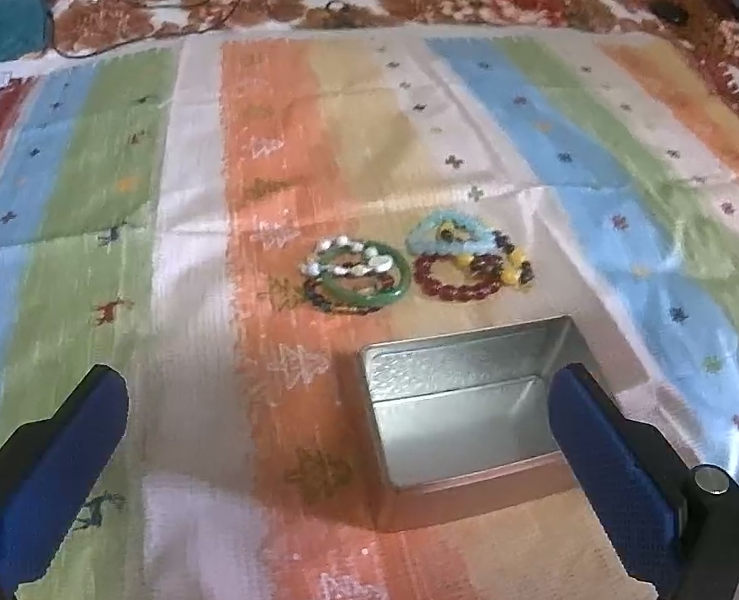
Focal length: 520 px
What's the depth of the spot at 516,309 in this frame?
40.1 cm.
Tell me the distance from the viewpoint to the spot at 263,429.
31.5 cm.
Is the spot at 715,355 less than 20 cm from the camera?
Nope.
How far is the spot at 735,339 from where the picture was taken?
38.4 cm.
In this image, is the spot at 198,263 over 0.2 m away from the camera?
Yep.
